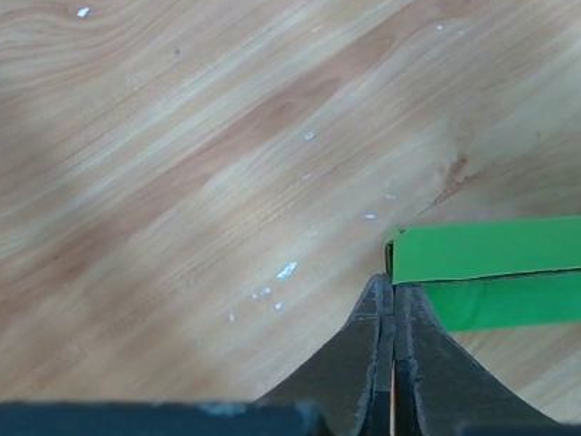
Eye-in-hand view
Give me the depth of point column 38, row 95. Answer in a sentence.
Its depth is about 0.270 m.

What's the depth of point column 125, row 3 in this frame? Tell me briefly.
About 0.270 m.

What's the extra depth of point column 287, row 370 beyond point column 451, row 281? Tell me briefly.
Roughly 0.103 m farther from the camera.

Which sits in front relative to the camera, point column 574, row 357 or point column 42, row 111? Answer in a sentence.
It's point column 574, row 357.

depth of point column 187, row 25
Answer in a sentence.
I'd say 0.264 m.

